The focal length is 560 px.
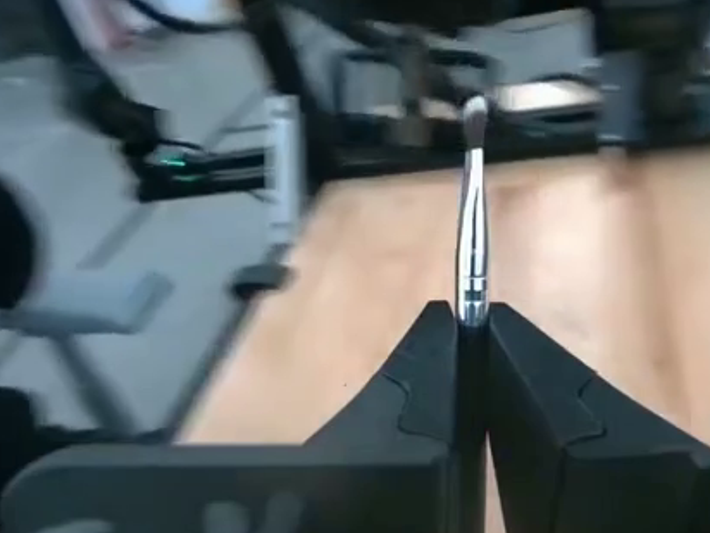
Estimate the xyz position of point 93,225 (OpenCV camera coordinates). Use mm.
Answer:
(-1191, -193, 2736)

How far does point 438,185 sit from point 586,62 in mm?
267

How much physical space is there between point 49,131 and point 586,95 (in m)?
4.305

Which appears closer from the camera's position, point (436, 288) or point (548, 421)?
point (548, 421)

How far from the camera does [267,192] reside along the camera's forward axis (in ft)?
2.221

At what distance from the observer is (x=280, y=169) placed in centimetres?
58.1

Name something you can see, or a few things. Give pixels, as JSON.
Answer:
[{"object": "thin brush", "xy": [471, 204]}]

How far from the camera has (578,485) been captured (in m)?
0.053

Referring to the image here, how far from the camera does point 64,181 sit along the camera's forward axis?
3294 millimetres

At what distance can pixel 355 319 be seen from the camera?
45.0 centimetres

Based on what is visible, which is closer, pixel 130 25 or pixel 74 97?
pixel 74 97

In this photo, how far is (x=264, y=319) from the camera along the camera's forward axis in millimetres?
489

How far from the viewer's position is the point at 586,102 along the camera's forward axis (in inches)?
22.03

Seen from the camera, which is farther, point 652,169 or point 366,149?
point 366,149

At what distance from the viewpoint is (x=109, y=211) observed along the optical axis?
110.20 inches

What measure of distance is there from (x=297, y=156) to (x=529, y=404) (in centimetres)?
54.8

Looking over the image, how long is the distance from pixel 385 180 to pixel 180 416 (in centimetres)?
31.2

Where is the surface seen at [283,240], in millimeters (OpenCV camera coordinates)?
(-69, -26, 572)
